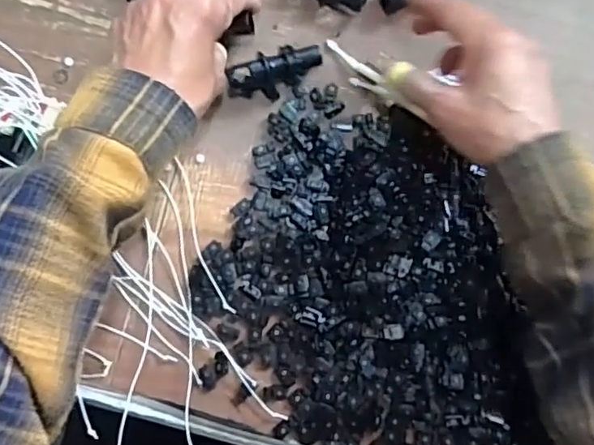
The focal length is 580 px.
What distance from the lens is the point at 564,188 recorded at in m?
0.278

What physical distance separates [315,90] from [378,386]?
0.671 ft

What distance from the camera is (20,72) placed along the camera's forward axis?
38.6 cm

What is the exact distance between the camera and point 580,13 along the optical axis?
0.426m

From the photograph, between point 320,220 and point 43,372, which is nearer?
point 43,372

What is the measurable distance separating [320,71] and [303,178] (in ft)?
0.260

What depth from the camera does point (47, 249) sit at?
265 mm

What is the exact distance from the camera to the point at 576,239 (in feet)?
0.900

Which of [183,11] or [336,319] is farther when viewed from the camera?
[336,319]

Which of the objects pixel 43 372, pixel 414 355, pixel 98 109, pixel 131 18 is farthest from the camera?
pixel 414 355

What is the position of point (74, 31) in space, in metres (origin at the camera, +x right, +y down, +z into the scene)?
(-0.155, -0.133, 0.399)

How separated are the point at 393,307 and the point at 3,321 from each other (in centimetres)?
22.6

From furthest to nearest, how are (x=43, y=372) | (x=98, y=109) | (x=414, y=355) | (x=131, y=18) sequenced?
(x=414, y=355) > (x=131, y=18) > (x=98, y=109) > (x=43, y=372)

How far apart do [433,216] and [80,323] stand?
0.744 feet

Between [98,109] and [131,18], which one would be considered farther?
[131,18]

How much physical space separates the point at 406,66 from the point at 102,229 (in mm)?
195

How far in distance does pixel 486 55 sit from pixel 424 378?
0.679 feet

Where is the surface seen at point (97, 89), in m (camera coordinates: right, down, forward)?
(-0.105, -0.070, 0.302)

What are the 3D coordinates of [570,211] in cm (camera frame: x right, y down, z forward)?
(13.1, -0.5, 27.4)

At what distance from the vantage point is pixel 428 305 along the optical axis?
1.236ft

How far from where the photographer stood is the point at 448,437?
374 mm

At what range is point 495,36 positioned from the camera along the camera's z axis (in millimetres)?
304

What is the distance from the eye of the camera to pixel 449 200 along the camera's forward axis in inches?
15.25
